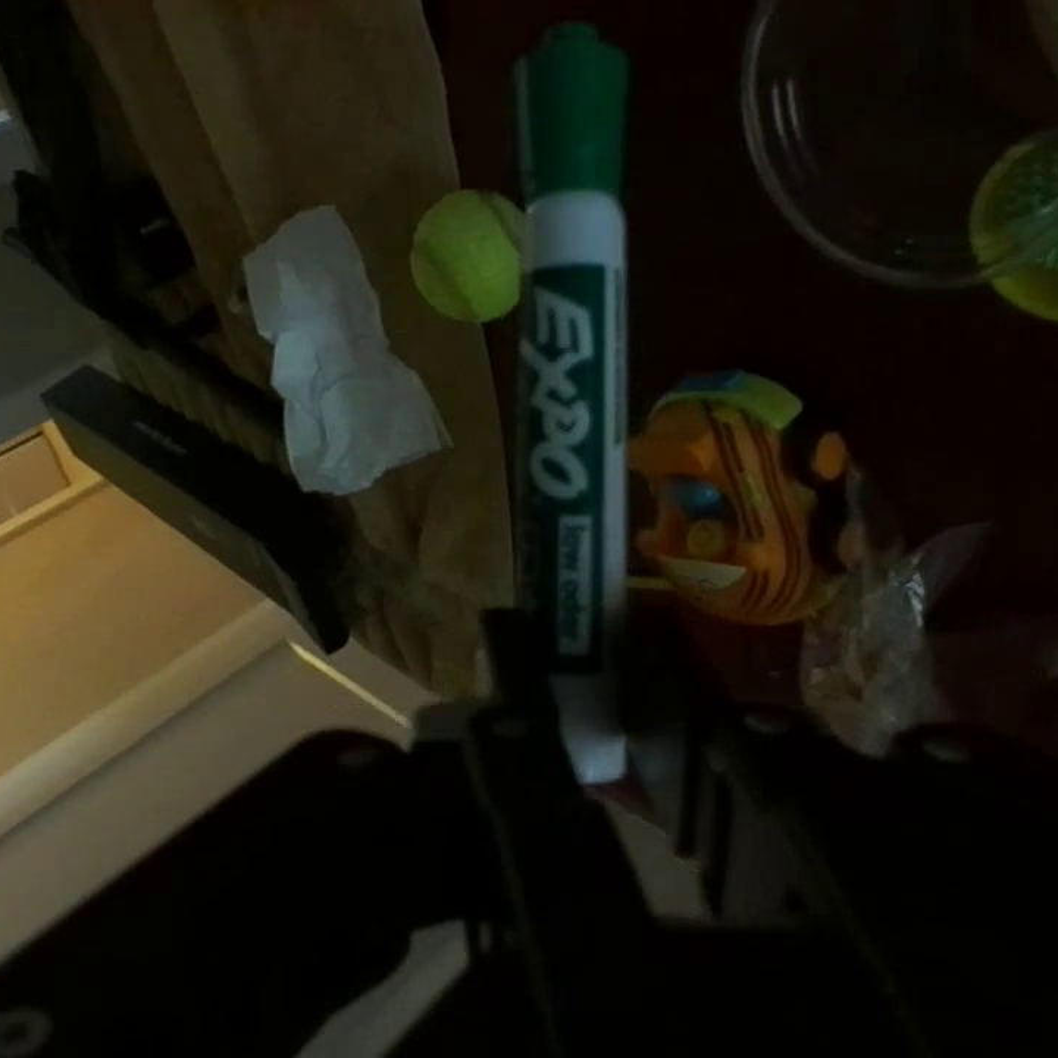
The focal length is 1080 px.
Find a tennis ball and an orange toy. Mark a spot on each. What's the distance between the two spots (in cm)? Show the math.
Tennis ball: at (462, 256), depth ~ 51.0 cm
Orange toy: at (751, 516), depth ~ 46.3 cm
Offset in the image plane ~ 17.3 cm
Depth offset = 51.0 - 46.3 = 4.7 cm
Total distance = sqrt(offset in the image plane**2 + depth offset**2) = sqrt(17.3**2 + 4.7**2) = 17.9 cm
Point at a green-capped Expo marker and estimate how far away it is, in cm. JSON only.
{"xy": [573, 397], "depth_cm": 15.8}
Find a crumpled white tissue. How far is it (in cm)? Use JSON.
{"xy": [340, 369], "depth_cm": 67.3}
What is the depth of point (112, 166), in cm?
84.8
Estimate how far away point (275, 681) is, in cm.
277.2
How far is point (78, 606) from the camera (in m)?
3.384
